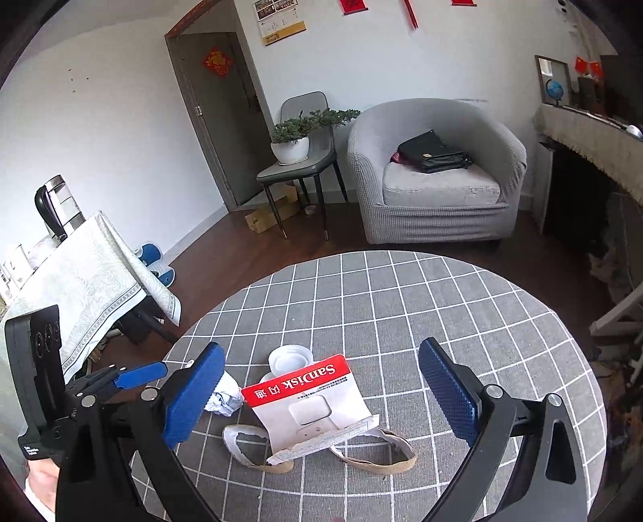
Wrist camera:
Q: Verify: the spot at pixel (406, 355) has smaller depth from the camera than the spot at pixel (406, 72).
A: Yes
Q: The spot at pixel (310, 209) and the spot at pixel (430, 178): which of them is farther from the lens?
A: spot at pixel (310, 209)
Q: What is the distance between the camera and the spot at pixel (328, 391)? Answer in meters. Leave out the unit.
A: 0.153
Q: Estimate how far from the lens the spot at pixel (293, 248) is. Answer in meters. Leave out the unit.
A: 1.421
Q: Find the distance between the spot at pixel (232, 67) and the camera. Answer in meters. Leave out the unit.
A: 1.825
Q: Tell me how far it is between the spot at pixel (406, 355) and the spot at pixel (328, 391). Answer in meters. Leave out the unit.
A: 0.084
Q: Kindly provide the distance between the spot at pixel (430, 178) and the spot at pixel (310, 209). Answer in meters. Leave out the unit.
A: 1.010
